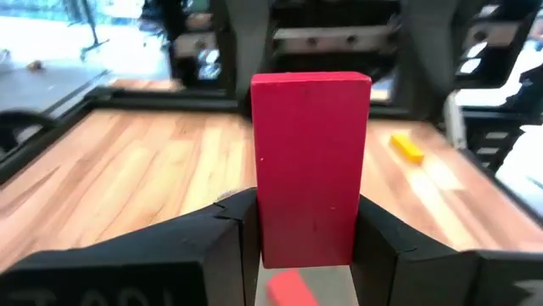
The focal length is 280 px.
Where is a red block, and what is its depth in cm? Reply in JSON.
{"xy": [310, 105], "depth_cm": 7.4}
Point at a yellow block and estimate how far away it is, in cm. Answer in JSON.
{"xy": [400, 140], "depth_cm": 51.5}
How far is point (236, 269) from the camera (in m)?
0.062
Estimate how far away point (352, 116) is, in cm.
7.5
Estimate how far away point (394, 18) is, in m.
0.135
